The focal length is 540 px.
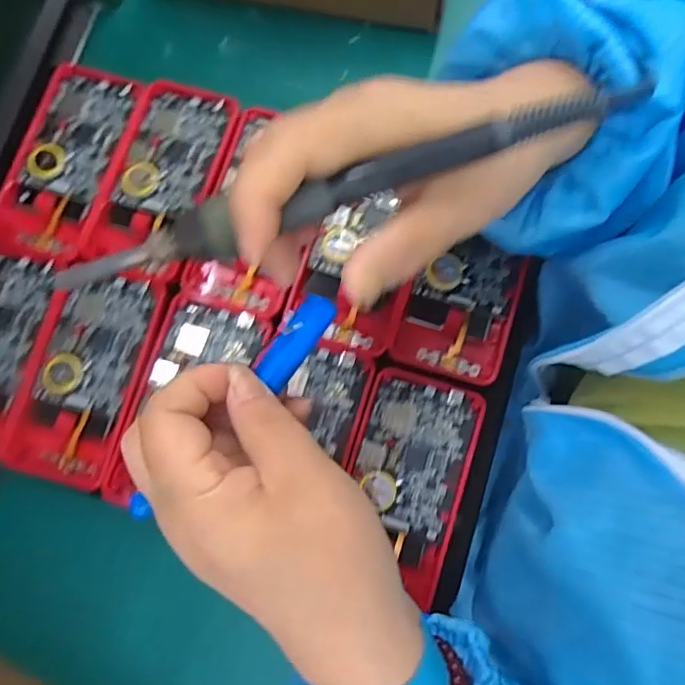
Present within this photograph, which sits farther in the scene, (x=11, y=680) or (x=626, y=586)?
(x=11, y=680)

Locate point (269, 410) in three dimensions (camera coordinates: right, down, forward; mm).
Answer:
(-27, 25, 200)

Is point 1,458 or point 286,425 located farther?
point 1,458

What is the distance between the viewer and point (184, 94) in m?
0.343

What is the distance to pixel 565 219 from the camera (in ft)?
0.799

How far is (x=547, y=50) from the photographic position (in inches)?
9.22

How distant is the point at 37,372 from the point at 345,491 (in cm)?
22.4

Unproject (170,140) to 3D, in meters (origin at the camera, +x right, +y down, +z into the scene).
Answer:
(-0.108, -0.126, 0.339)

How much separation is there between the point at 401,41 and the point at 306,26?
66 millimetres

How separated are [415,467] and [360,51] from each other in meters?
0.270

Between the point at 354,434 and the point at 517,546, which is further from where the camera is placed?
the point at 354,434

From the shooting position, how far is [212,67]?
1.226 ft

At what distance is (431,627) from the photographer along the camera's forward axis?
9.32 inches

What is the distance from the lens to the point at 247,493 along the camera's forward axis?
0.579 ft

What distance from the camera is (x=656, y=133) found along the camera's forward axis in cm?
21.3

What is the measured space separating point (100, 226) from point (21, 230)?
0.168 ft

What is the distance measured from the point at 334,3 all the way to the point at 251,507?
0.327 m

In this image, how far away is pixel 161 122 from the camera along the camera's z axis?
1.124 ft

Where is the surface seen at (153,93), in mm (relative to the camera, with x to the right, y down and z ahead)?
(-120, -158, 345)

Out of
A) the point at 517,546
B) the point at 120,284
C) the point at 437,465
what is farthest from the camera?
the point at 120,284

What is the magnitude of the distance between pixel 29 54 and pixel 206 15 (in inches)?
5.92

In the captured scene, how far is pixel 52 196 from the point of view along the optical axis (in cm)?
33.4

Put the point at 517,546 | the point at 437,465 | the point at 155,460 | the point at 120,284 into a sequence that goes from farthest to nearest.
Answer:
the point at 120,284, the point at 437,465, the point at 517,546, the point at 155,460
